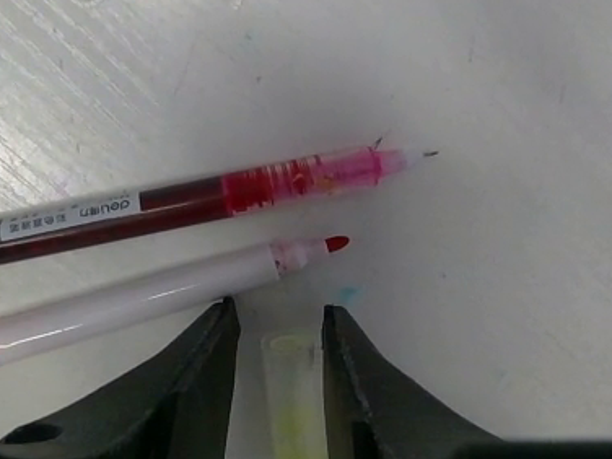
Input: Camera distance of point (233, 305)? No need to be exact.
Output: roughly 14 cm
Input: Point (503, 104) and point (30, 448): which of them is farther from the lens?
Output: point (503, 104)
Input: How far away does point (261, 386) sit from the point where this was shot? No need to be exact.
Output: roughly 16 cm
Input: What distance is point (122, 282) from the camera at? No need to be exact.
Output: roughly 15 cm
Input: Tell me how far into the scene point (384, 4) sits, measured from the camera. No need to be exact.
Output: roughly 14 cm
